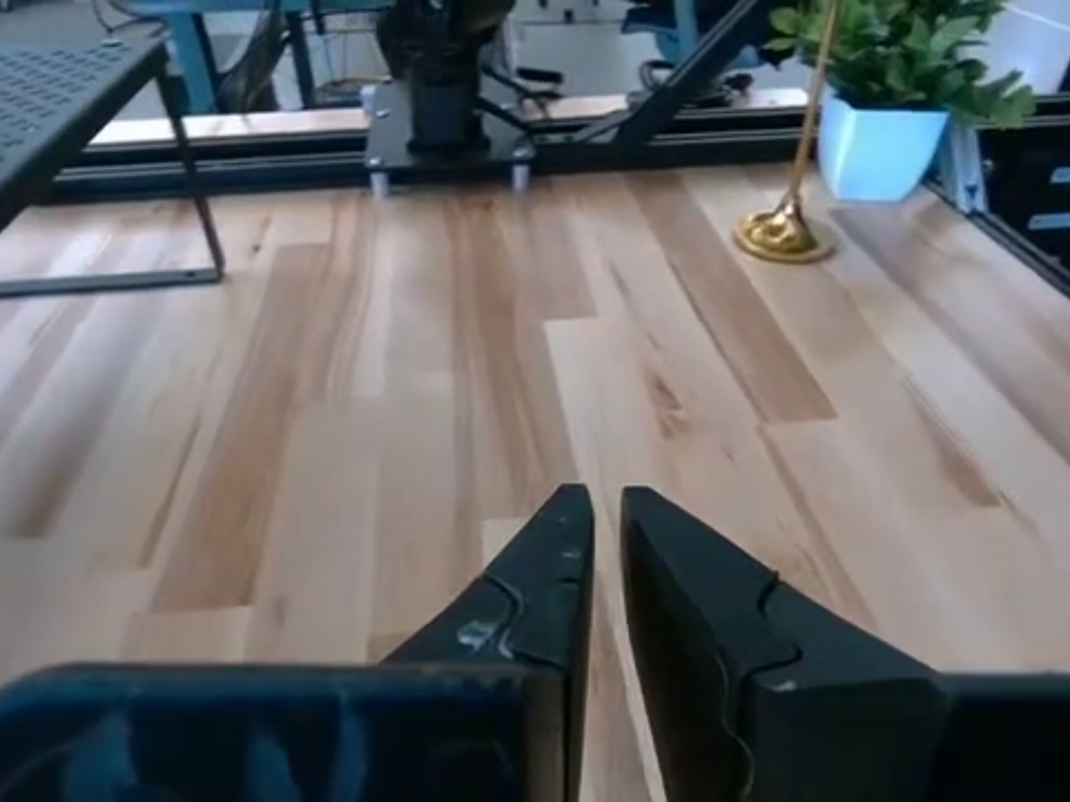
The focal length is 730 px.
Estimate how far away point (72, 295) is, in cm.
43.9
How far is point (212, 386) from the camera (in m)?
0.371
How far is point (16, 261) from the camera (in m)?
0.470
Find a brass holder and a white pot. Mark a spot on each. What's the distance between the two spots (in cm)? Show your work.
Brass holder: pixel (776, 235), depth: about 47.2 cm
White pot: pixel (877, 141), depth: about 48.6 cm
Difference in the image plane: about 9.9 cm
Depth difference = 48.6 - 47.2 = 1.4 cm
Distance = sqrt(difference in the image plane^2 + depth difference^2) = sqrt(9.9^2 + 1.4^2) = 10.0 cm
